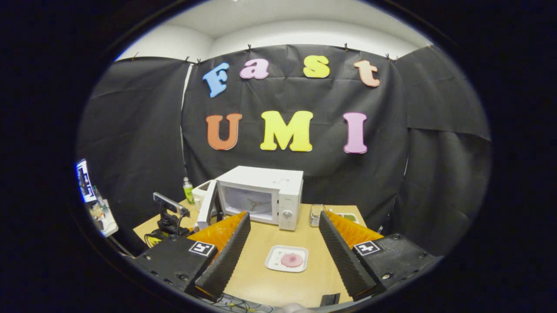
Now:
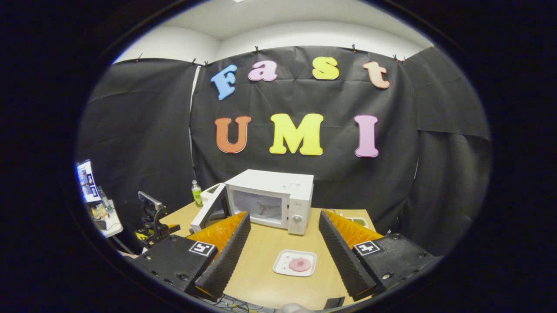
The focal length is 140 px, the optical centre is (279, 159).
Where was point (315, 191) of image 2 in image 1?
[305, 186]
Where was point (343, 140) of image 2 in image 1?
[332, 137]
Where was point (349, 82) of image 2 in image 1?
[339, 80]
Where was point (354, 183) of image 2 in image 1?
[344, 179]
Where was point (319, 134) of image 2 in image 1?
[309, 131]
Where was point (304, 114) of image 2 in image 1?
[294, 111]
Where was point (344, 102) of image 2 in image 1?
[334, 100]
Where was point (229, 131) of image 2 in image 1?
[221, 128]
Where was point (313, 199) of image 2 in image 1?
[303, 194]
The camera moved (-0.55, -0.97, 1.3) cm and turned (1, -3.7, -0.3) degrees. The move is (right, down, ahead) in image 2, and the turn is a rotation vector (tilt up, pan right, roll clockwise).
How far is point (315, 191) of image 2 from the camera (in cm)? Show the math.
In image 1: (305, 186)
Lens distortion: small
Without the rotation = (305, 186) rotated by (-1, 3.7, 0.3) degrees = (314, 189)
Disparity in y = 189 - 191 = -2 px, too small to triangulate
Estimated depth ≈ 93.9 cm
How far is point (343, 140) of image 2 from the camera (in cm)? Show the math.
In image 1: (332, 137)
Lens distortion: too large to triangulate
Estimated depth ≈ 85.1 cm
